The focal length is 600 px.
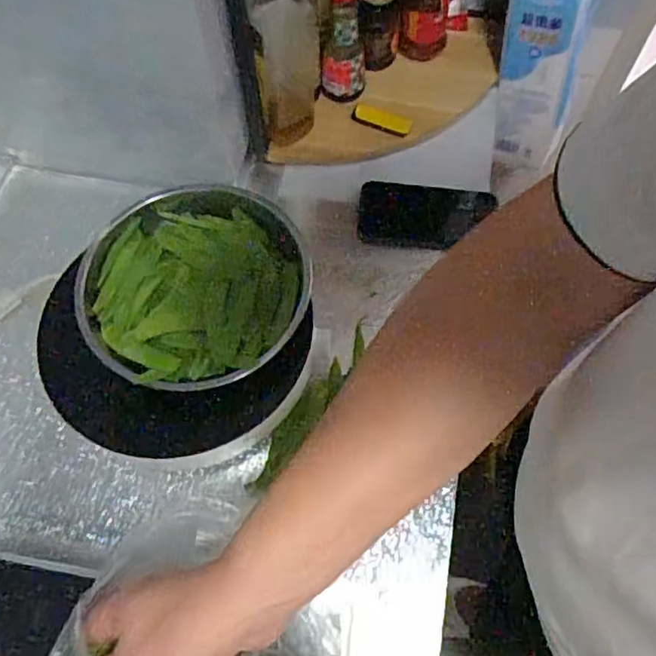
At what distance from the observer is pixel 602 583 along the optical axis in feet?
1.008

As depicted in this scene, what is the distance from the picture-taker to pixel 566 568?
34.3cm

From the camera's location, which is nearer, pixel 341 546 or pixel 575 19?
pixel 341 546

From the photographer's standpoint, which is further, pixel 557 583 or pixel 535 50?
pixel 535 50

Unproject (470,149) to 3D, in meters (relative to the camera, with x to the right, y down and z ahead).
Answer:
(0.202, -0.251, 0.841)

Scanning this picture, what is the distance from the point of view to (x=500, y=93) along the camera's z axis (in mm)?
782

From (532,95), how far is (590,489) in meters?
0.632

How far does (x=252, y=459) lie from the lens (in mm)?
580

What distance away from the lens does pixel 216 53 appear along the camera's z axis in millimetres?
629

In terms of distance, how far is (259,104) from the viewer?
694 millimetres

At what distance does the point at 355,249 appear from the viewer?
674 millimetres

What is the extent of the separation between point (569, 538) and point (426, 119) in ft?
1.928

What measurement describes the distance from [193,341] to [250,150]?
0.302m

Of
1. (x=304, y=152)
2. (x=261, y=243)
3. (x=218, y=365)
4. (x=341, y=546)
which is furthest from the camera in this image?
(x=304, y=152)

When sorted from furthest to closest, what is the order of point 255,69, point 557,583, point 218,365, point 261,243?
point 255,69 > point 261,243 > point 218,365 > point 557,583

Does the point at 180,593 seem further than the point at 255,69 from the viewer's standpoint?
No

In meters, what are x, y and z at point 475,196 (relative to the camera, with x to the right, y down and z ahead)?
(0.176, -0.156, 0.710)

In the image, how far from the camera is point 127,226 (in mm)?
586

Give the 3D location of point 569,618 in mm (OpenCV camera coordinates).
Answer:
(138, 166, 341)

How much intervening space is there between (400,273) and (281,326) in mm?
176

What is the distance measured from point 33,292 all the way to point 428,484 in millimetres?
507

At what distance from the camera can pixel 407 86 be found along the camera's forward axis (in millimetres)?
770

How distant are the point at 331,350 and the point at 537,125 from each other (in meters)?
0.472
